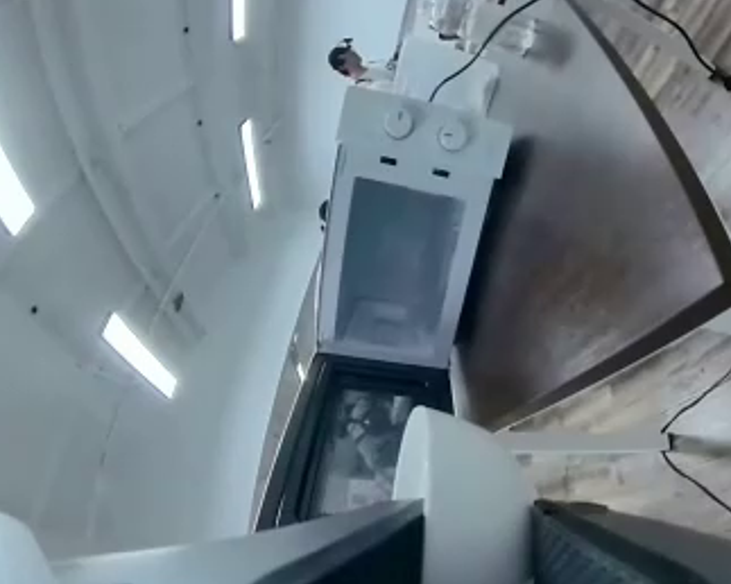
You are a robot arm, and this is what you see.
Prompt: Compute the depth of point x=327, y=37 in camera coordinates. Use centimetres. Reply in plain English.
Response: From the viewpoint of this photo, point x=327, y=37 is 384.3 centimetres away.

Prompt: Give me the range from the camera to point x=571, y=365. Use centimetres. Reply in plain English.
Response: The camera sees point x=571, y=365 at a depth of 21.2 centimetres.

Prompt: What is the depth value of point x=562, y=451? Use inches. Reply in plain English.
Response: The depth of point x=562, y=451 is 27.8 inches.

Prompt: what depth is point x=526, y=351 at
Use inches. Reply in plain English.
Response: Relative to the camera, point x=526, y=351 sits at a depth of 11.8 inches.

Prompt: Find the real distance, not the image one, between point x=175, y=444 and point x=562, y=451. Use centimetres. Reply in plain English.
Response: The 3D distance between point x=175, y=444 and point x=562, y=451 comes to 410.1 centimetres.

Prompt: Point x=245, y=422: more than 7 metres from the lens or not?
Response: No.

